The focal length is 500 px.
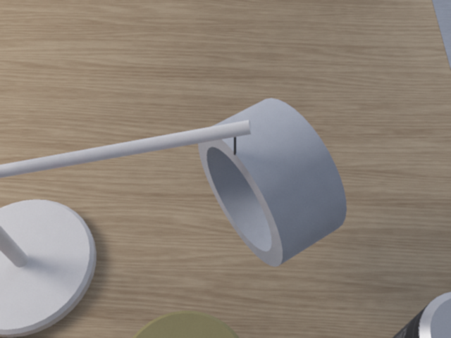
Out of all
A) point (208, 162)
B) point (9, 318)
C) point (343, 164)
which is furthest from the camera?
point (343, 164)

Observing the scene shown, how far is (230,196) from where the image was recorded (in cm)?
36.0

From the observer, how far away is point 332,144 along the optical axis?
1.583ft

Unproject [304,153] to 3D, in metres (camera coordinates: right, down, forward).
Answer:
(0.045, -0.009, 0.285)

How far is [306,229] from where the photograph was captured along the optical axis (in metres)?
0.291

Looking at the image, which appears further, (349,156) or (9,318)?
(349,156)

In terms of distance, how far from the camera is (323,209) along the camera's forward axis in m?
0.291

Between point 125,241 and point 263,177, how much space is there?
196mm

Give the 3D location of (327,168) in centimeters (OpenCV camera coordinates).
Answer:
(5.8, 0.0, 28.7)

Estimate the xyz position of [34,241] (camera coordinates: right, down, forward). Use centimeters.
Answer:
(-15.9, 6.1, 41.5)

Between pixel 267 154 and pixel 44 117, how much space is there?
1.006 ft

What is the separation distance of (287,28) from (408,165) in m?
0.212

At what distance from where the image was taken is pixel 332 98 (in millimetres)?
513

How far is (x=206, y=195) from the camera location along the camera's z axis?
0.453m

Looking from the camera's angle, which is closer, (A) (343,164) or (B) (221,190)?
(B) (221,190)

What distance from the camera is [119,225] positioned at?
17.24 inches

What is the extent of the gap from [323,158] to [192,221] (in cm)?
18.3

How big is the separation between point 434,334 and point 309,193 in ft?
0.316

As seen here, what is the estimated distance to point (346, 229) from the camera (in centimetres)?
43.4

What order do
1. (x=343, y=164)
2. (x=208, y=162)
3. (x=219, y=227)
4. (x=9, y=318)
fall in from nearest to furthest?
(x=208, y=162) → (x=9, y=318) → (x=219, y=227) → (x=343, y=164)

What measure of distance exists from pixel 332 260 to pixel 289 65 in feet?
0.736

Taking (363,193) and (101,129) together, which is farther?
(101,129)

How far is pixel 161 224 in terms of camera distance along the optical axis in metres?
0.438
